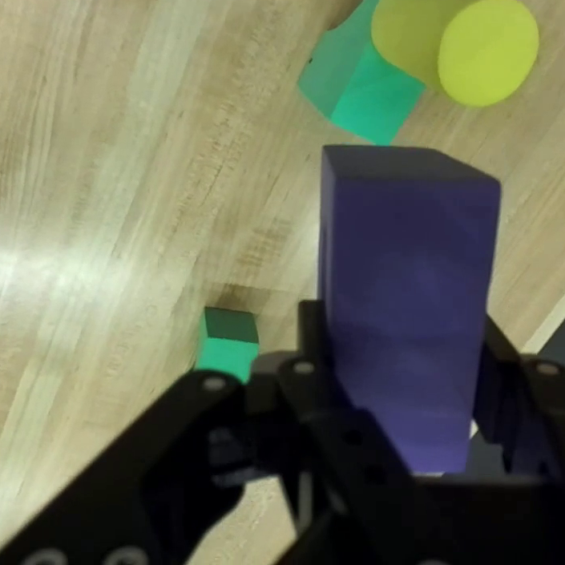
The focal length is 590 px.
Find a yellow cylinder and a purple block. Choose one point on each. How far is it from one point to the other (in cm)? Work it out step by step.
Yellow cylinder: at (455, 34), depth ≈ 20.3 cm
Purple block: at (409, 201), depth ≈ 13.4 cm
Offset across the image ≈ 7.3 cm
Depth offset = 20.3 − 13.4 = 6.9 cm
Distance = √(offset across the image² + depth offset²) = √(7.3² + 6.9²) = 10.0 cm
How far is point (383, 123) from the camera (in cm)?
29.6
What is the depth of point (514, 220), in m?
0.441
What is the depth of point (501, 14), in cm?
20.3
